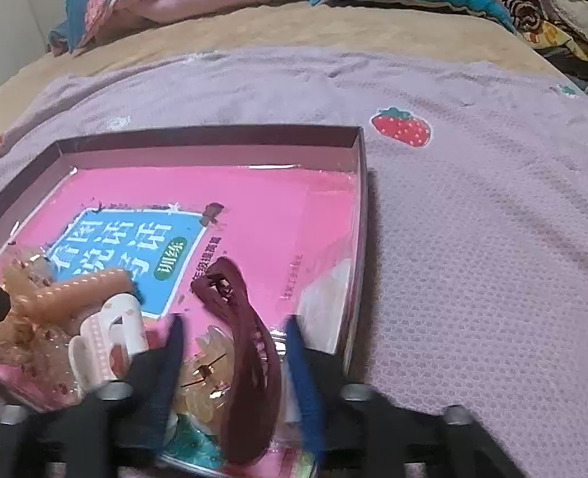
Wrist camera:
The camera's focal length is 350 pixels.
How far is pixel [12, 171] from where the picture was taken? Round it. Say it as you would aloud.
thirty-one centimetres
Figure out whether pixel [32, 25] or pixel [290, 360] is nearer the camera.
pixel [290, 360]
How far away from the viewer does pixel [69, 37] sit? Round it. Say it as you would aloud.
ninety-six centimetres
distance camera pixel [324, 180]
Round it. Say it as you would aloud.
twenty-five centimetres
In the actual world, pixel [245, 195] is how far from pixel [526, 272]? Round it. Say it as you would aloud.
twenty centimetres
Tell me the distance from the camera to pixel [245, 195]. Round it. Say it as you would aloud.
twenty-five centimetres
Estimate how far from the lens pixel [526, 272] is. Round it. Say it as you would aloud.
seventeen centimetres
